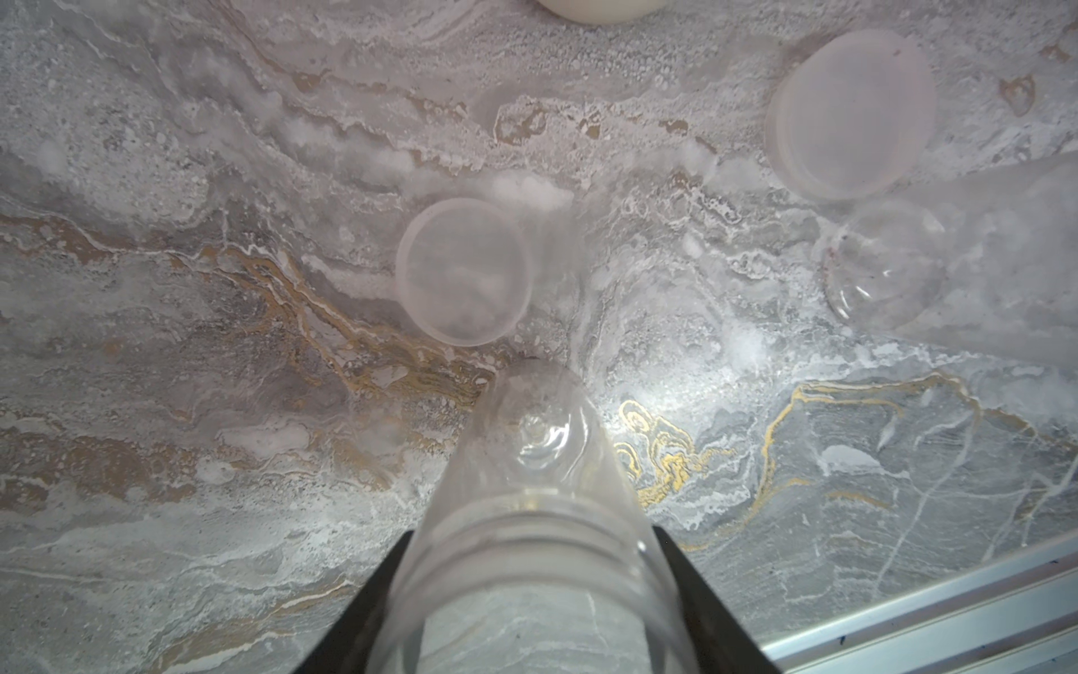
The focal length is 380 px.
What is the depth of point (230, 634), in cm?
18.4
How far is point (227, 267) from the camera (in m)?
0.16
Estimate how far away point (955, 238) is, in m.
0.16
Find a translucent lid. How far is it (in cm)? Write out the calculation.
Position in the image: (462, 254)
Endpoints: (395, 272), (530, 272)
Size in pixels = 530 - 395 = 135 px
Actual size: about 5.7 cm
Depth = focal length * actual size / size in pixels = 380 * 5.7 / 135 = 16.0 cm
